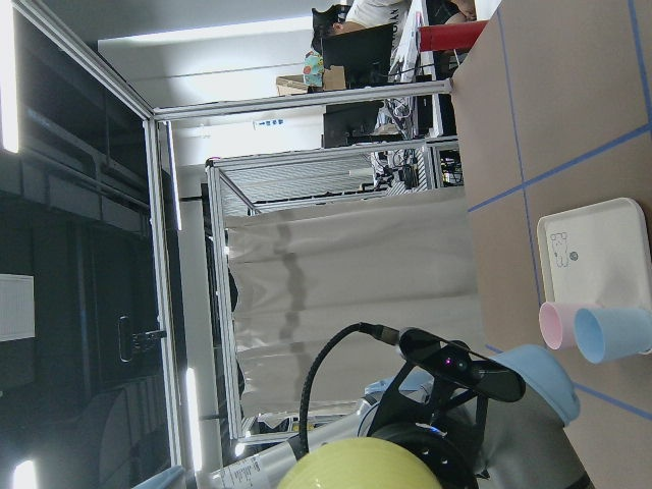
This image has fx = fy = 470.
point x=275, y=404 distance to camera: 1.973 m
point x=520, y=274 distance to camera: 1.074 m
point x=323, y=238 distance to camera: 1.995 m
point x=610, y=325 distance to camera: 0.628 m
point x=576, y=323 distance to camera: 0.690 m
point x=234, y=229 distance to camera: 2.005 m
